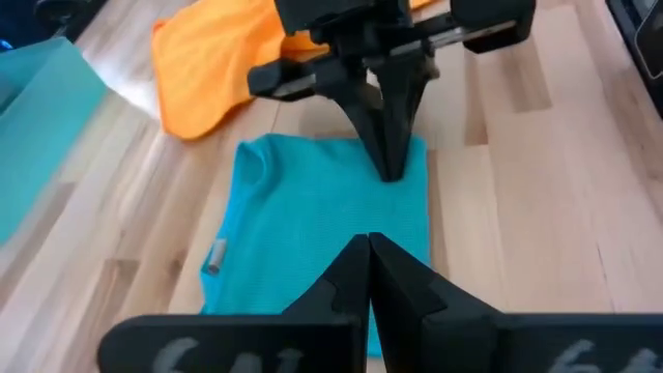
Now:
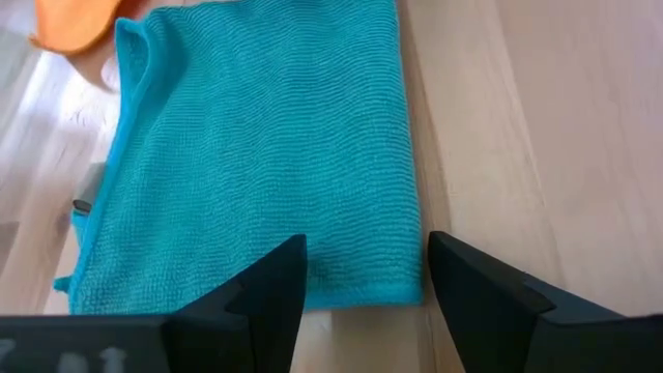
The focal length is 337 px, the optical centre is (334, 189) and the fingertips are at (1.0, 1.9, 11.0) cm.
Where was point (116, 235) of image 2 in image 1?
[235, 290]
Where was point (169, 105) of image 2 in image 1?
[270, 203]
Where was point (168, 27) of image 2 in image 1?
[273, 148]
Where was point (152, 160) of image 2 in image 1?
[256, 240]
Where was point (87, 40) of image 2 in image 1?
[199, 132]
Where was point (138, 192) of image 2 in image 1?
[250, 262]
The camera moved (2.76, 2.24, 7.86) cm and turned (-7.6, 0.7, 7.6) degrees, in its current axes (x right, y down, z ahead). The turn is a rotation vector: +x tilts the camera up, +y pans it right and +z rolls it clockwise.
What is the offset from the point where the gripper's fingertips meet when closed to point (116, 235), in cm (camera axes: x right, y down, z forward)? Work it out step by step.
Same point in image 1: (235, 290)
Lens distortion: small
With the camera's turn undone = (235, 290) rotated by (7.6, -0.7, -7.6) degrees = (245, 255)
Disparity in x = 245 - 116 = 129 px
Pixels from centre = 245 - 334 = -89 px
Depth = (focal length × move right - pixels from centre × move ahead) / disparity = (337 × 2.76 - (-89) × 7.86) / 129 = (930.12 - (-699.54)) / 129 = 1629.66 / 129 = 12.6 cm
Right of the camera ≈ -8.3 cm
Down from the camera ≈ 1.7 cm
Offset = (right, down, depth) - fingertips = (-8.3, 1.7, 12.6) - (1.0, 1.9, 11.0) = (-9.3, -0.2, 1.6) cm
Would the fingertips close on that exact spot? no
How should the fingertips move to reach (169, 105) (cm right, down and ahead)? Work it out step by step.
Same point in image 1: (270, 203)
Lens distortion: small
With the camera's turn undone = (270, 203) rotated by (7.6, -0.7, -7.6) degrees = (265, 167)
Disparity in x = 265 - 169 = 96 px
Pixels from centre = 265 - 334 = -69 px
Depth = (focal length × move right - pixels from centre × move ahead) / disparity = (337 × 2.76 - (-69) × 7.86) / 96 = (930.12 - (-542.34)) / 96 = 1472.46 / 96 = 15.3 cm
Right of the camera = (x - centre x) × depth / focal length = (169 - 334) × 15.3 / 337 = -7.5 cm
Down from the camera = (y - centre y) × depth / focal length = (105 - 189) × 15.3 / 337 = -3.8 cm
Offset = (right, down, depth) - fingertips = (-7.5, -3.8, 15.3) - (1.0, 1.9, 11.0) = (-8.5, -5.7, 4.3) cm
Would the fingertips close on that exact spot? no
